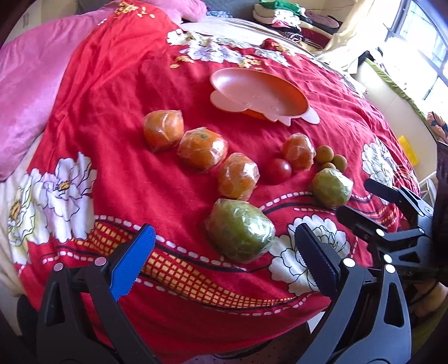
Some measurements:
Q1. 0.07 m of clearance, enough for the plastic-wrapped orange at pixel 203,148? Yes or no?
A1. Yes.

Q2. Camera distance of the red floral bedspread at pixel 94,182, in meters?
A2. 0.124

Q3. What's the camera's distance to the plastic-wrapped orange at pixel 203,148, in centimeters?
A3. 15.0

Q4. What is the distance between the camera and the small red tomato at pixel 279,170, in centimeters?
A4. 16.7

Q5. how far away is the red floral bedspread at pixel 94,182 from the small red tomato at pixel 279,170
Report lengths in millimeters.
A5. 179

